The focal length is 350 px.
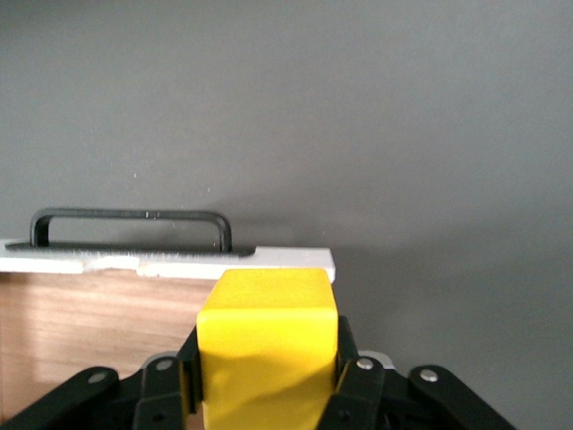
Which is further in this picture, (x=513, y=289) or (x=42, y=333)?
(x=513, y=289)

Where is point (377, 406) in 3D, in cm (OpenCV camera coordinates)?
(2.3, 5.0, 9.0)

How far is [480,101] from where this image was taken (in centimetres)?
40.0

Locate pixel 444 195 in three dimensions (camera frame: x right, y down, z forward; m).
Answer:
(0.186, -0.025, 0.413)

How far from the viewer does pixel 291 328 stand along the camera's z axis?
0.12m

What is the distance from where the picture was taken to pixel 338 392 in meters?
0.09

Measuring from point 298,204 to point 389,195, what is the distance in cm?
10.9

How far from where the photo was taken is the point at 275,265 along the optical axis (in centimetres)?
25.5

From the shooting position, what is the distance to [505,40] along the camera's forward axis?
1.284 feet

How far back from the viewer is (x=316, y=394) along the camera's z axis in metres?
0.12

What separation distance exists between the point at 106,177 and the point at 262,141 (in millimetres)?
198

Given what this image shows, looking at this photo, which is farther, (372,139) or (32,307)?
(372,139)

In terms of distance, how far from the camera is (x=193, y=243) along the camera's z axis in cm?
43.0

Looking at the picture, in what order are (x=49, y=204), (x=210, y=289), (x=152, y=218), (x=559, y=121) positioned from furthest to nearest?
(x=49, y=204), (x=559, y=121), (x=210, y=289), (x=152, y=218)

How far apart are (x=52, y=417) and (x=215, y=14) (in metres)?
0.42

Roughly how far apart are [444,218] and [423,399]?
1.151 ft

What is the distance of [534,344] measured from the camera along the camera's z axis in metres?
0.43

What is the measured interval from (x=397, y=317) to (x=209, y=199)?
0.28m

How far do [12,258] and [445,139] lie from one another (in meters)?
0.43

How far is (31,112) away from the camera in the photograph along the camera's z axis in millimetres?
419

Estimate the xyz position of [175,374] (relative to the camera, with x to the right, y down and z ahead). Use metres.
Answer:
(-0.037, 0.051, 0.111)

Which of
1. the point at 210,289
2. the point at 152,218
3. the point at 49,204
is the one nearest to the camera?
the point at 152,218

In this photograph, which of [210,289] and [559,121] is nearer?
[210,289]
